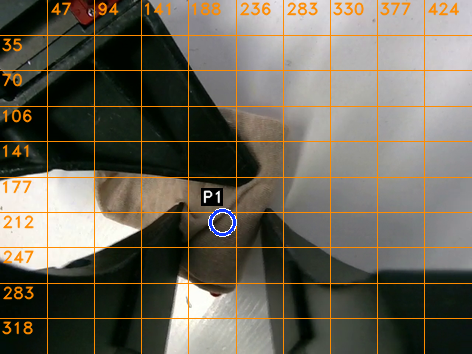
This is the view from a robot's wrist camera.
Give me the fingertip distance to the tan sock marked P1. Roughly 1.0 centimeters
